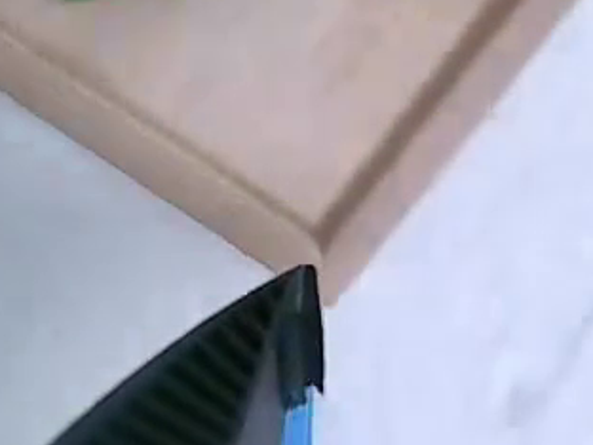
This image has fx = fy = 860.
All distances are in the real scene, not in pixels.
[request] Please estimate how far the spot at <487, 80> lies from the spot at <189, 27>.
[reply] 6.5 centimeters
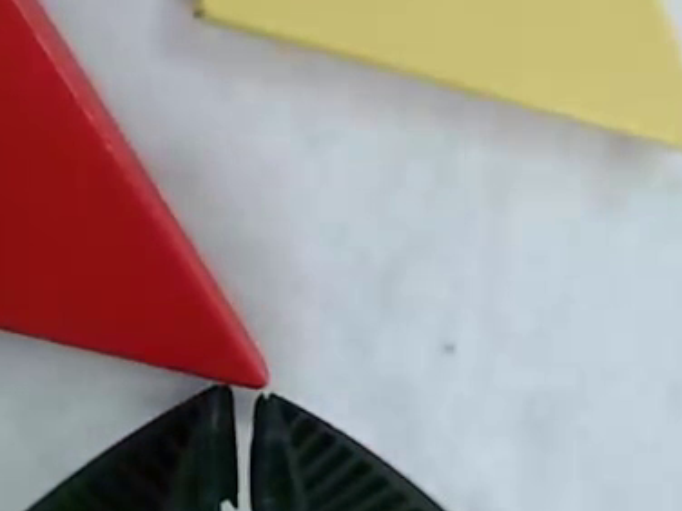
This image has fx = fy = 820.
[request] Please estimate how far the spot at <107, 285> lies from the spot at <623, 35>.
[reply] 7.2 centimeters
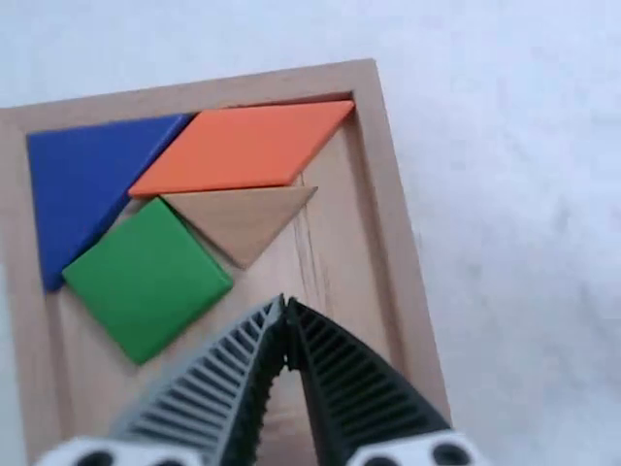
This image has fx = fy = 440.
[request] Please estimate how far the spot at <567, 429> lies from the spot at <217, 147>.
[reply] 13.3 centimeters
